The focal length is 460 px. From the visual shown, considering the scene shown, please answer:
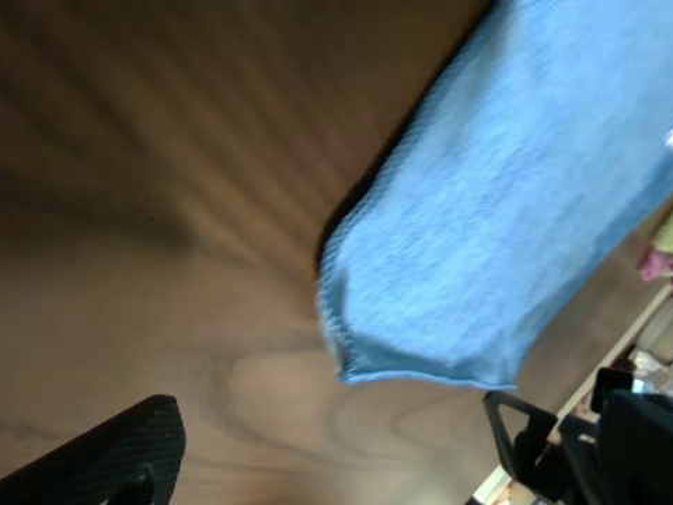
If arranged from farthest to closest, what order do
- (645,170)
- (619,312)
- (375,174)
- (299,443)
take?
(619,312)
(645,170)
(299,443)
(375,174)

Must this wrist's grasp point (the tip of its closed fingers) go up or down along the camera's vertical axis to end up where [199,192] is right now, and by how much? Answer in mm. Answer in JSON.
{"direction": "up", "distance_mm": 49}

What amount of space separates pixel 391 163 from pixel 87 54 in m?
0.094

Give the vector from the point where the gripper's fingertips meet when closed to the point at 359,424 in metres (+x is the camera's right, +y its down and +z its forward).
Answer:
(0.007, 0.077, 0.197)

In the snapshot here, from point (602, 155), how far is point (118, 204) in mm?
270

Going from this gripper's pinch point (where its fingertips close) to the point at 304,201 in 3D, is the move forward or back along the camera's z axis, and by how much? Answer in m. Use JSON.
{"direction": "forward", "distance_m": 0.050}

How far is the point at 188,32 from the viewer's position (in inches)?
3.81

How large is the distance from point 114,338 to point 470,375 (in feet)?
0.828

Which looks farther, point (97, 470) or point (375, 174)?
point (375, 174)

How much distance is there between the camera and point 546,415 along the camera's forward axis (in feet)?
1.292

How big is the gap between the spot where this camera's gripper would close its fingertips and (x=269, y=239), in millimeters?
70

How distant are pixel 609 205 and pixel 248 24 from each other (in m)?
0.326

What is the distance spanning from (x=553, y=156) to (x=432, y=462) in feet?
1.289

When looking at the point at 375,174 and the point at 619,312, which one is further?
the point at 619,312

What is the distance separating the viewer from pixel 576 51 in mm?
184

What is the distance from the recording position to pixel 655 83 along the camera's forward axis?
25.5 centimetres

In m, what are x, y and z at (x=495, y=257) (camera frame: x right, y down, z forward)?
(0.092, 0.003, 0.255)

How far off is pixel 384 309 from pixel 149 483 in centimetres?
13.7

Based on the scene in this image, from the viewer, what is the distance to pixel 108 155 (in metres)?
0.102

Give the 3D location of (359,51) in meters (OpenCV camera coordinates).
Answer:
(0.007, -0.055, 0.124)

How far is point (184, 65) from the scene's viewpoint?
3.94 inches

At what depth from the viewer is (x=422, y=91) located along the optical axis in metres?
0.148

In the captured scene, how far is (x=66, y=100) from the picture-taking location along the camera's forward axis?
9.2 cm

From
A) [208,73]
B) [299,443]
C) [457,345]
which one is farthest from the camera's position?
[457,345]

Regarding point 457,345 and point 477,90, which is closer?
point 477,90

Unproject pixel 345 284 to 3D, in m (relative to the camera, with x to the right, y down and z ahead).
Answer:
(0.004, 0.012, 0.179)

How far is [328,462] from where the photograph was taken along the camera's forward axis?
0.973ft
